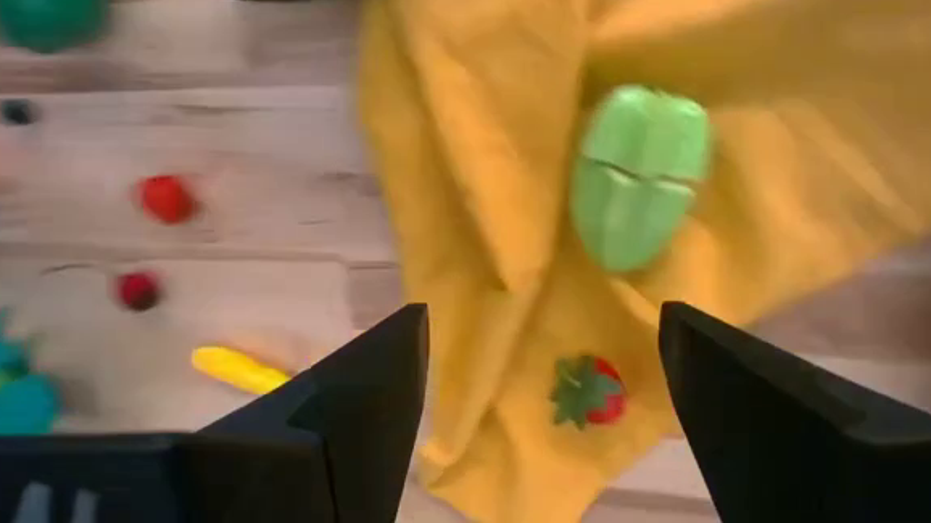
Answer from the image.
Query: How far is the light-green pepper displaced sideways from the gripper fingers, in m? Just the number. Use signs: + is right.
Result: +0.047
Query: Going by the picture from the wrist, should the gripper shift up or shift down to point at the light-green pepper?
Result: up
Query: Can you confirm the jaws are lined up with the strawberry to within 0.05 meters? Answer yes or no.
Result: no
